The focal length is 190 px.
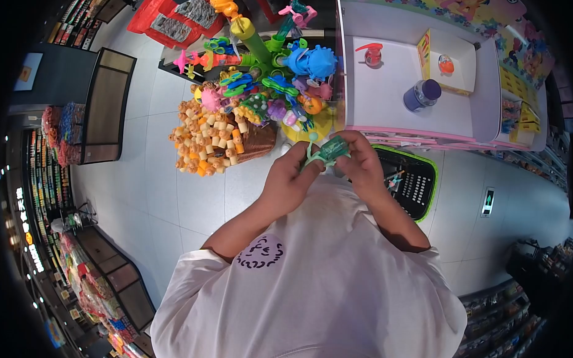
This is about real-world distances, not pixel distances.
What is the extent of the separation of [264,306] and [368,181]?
22.7 cm

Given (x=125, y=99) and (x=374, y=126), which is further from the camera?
(x=125, y=99)

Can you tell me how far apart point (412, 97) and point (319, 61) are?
0.263 m

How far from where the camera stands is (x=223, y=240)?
33.2 cm

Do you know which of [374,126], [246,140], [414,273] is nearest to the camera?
[414,273]

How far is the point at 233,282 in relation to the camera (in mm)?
206

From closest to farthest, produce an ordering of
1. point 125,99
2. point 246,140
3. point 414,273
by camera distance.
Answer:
point 414,273 → point 246,140 → point 125,99

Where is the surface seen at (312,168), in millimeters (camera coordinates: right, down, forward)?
(38, -15, 277)

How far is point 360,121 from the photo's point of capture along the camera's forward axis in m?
0.443

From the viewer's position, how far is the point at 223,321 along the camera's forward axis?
0.159 metres

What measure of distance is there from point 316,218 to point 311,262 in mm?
91

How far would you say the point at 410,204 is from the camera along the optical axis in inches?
39.98

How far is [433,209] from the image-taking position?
116.7 cm

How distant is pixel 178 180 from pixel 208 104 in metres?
1.560

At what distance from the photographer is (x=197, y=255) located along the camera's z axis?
1.105 feet

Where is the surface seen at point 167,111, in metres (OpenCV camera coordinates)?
(-1.241, -0.695, 1.594)

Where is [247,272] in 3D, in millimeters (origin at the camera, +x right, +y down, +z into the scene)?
(-51, 121, 223)

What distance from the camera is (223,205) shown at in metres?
1.579

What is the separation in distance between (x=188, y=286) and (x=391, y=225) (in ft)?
1.243

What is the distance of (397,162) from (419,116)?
89.2cm

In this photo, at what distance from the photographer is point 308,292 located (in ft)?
0.640
